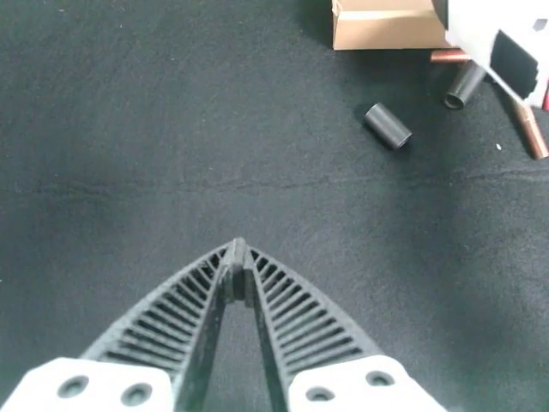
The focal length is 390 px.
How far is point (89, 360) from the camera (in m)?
0.077
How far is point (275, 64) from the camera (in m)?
0.310
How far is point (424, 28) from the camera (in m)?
0.276
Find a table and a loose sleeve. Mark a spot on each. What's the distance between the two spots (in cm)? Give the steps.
Table: at (129, 129), depth ~ 30.9 cm
Loose sleeve: at (388, 126), depth ~ 27.5 cm
Difference in the image plane ~ 19.5 cm
Depth difference = 30.9 - 27.5 = 3.4 cm
Straight-line distance = sqrt(difference in the image plane**2 + depth difference**2) = sqrt(19.5**2 + 3.4**2) = 19.8 cm
